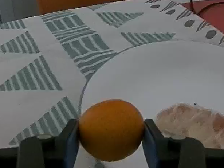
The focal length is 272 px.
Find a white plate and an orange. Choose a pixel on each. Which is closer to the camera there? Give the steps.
White plate: pixel (188, 73), depth ~ 28.4 cm
Orange: pixel (110, 130), depth ~ 13.2 cm
Depths: 13.2 < 28.4
Closer: orange
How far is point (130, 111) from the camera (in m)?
0.139
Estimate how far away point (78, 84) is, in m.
0.294
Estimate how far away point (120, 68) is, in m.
0.268
